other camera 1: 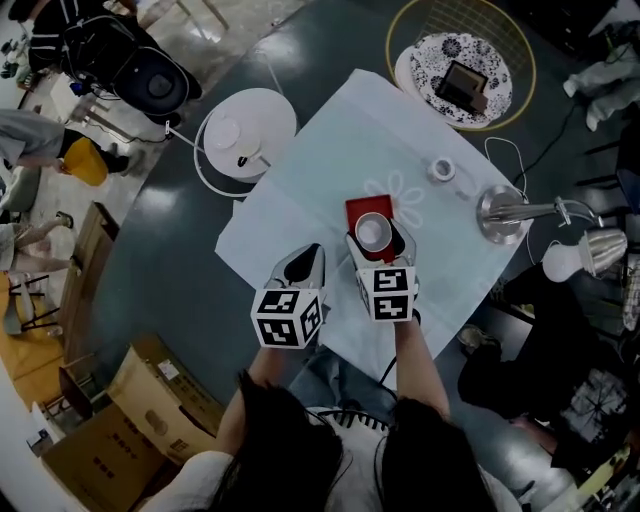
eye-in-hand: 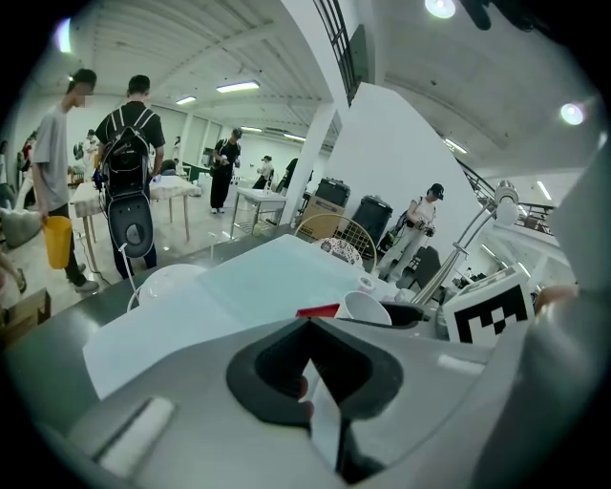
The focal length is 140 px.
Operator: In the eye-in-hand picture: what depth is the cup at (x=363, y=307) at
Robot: 0.2 meters
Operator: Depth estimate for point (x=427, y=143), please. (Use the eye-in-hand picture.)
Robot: 2.1 meters
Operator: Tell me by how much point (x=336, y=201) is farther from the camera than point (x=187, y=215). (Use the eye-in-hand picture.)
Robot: 0.9 meters
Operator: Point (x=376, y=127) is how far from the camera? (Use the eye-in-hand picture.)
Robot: 2.3 meters
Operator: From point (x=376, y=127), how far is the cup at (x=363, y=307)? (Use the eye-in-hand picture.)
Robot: 3.5 meters
